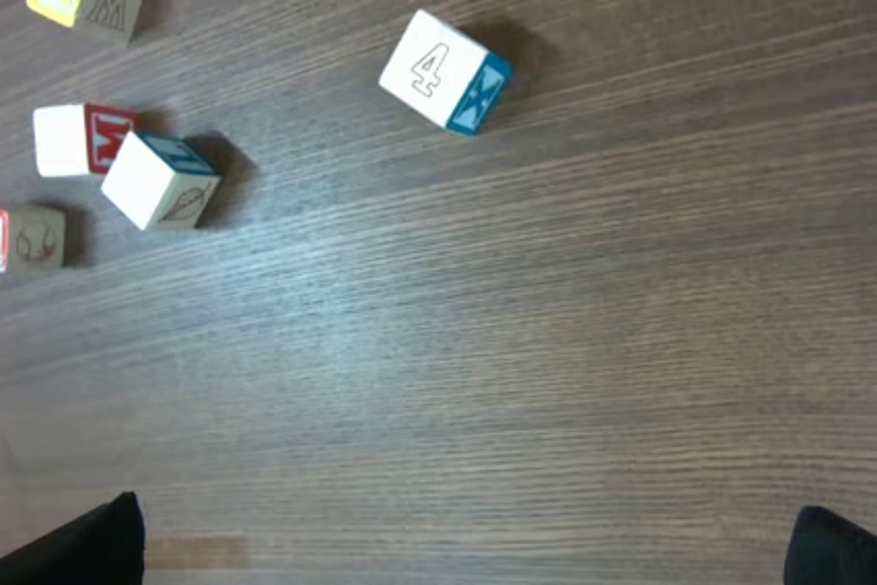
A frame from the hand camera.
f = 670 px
Query: From the camera's view, which of the two is not the leftmost: the cube at (163, 180) or the block at (445, 75)?
1. the block
2. the cube
Result: 1.
Query: With x increasing rightward, is the step dx from the cube at (163, 180) to the image centre positive?
1. yes
2. no
Result: 1.
